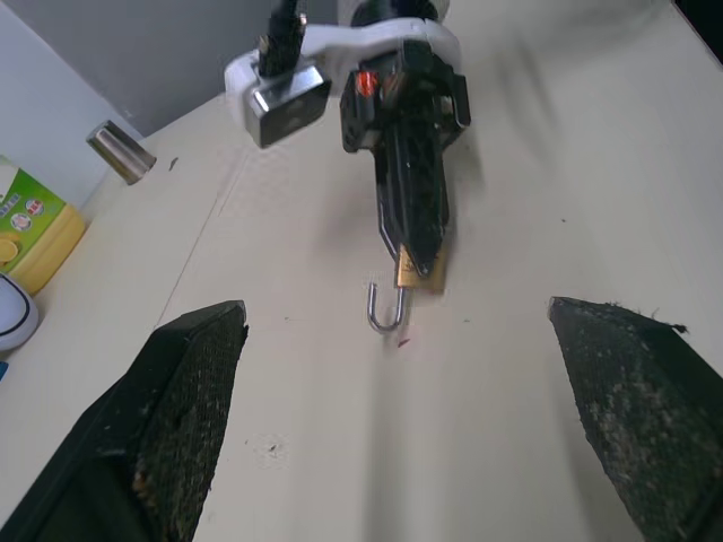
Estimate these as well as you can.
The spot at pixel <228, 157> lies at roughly 494 mm from the camera.
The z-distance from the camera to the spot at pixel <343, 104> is 219 mm.
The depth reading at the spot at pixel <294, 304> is 264 mm.
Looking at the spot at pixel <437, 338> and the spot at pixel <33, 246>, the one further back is the spot at pixel <33, 246>.
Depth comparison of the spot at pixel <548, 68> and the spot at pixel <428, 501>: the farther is the spot at pixel <548, 68>.
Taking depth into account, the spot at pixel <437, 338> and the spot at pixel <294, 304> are 101 mm apart.
